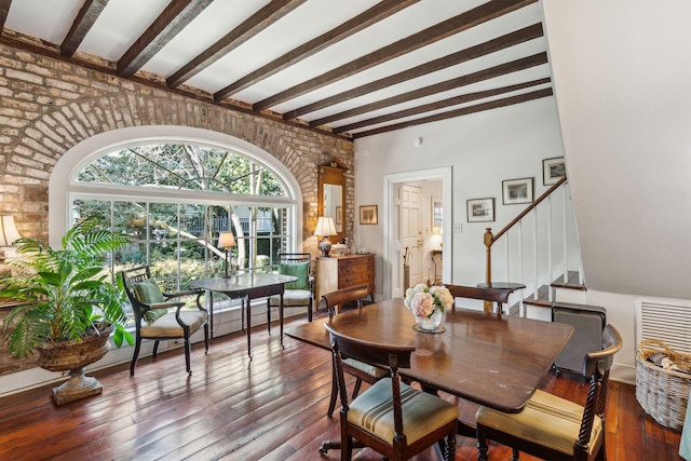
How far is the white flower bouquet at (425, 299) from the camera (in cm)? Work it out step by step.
Opposite edges: (404, 301), (453, 301)
True size ≈ 28.3 cm
Apparent size = 453 - 404 = 49 px
Focal length ≈ 350 px
Depth = focal length × true size / apparent size = 350 × 28.3 / 49 = 202.1 cm
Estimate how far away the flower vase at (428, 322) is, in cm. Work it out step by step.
Opposite edges: (414, 319), (444, 319)
True size ≈ 17.4 cm
Apparent size = 444 - 414 = 30 px
Depth = focal length × true size / apparent size = 350 × 17.4 / 30 = 203.0 cm
